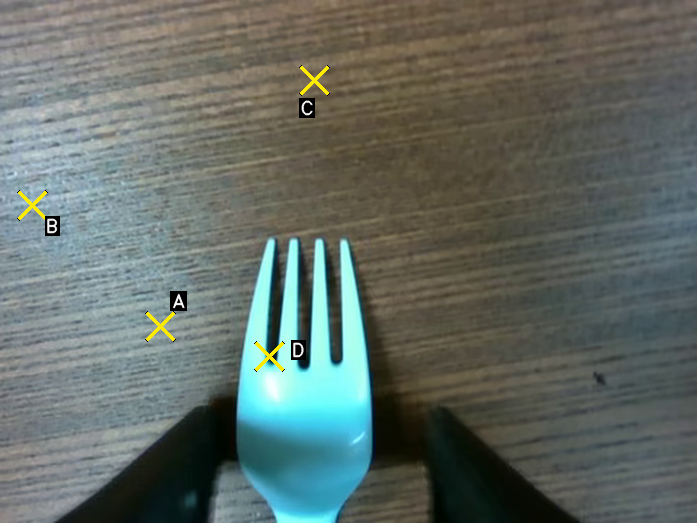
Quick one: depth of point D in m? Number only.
0.097
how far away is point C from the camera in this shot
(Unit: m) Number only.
0.094
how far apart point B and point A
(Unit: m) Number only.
0.036
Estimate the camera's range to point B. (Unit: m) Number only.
0.094
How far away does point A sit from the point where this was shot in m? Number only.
0.098
